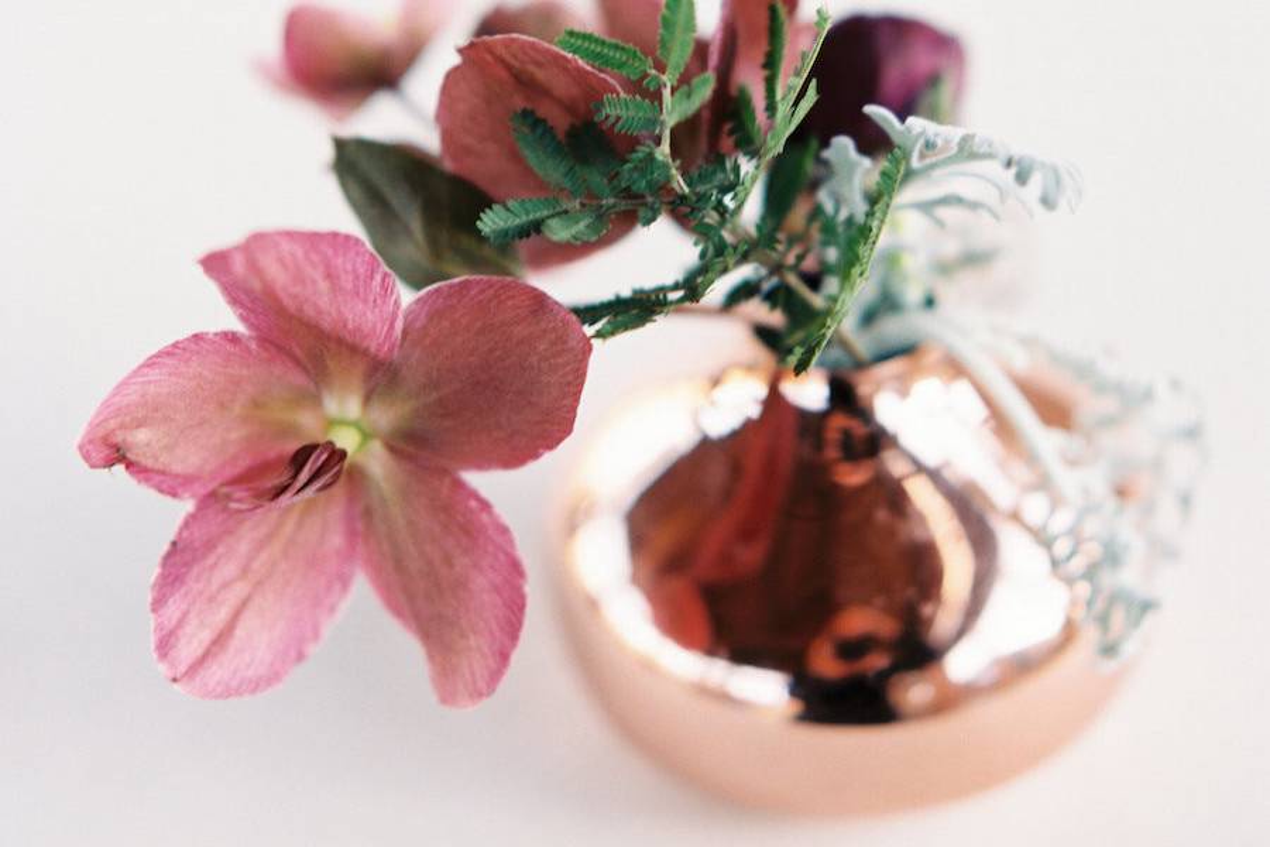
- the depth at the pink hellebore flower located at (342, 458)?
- about 27.6 cm
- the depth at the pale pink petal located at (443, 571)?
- about 29.5 cm
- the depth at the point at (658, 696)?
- about 37.7 cm
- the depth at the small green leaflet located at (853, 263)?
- about 27.6 cm
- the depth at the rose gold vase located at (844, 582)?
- about 36.0 cm
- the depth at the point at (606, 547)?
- about 38.5 cm
